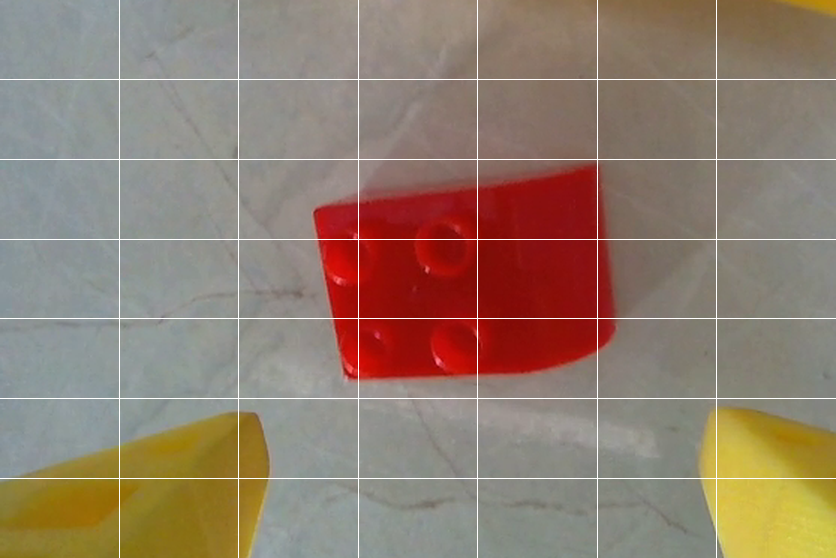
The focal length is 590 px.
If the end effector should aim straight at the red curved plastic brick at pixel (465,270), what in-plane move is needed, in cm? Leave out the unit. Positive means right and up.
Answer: -0.3, 2.4
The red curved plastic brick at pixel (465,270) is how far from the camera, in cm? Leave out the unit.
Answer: 9.2
